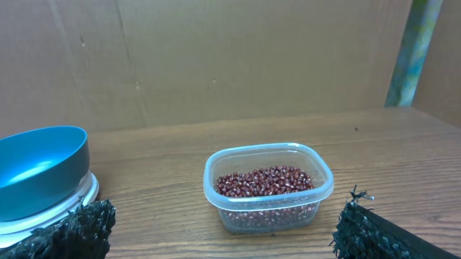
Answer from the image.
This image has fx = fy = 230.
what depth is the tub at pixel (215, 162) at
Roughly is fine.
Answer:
roughly 33 cm
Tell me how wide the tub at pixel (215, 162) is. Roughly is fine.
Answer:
roughly 15 cm
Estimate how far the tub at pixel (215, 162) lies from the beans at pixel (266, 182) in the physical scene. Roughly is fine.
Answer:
roughly 8 cm
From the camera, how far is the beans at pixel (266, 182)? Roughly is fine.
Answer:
roughly 33 cm
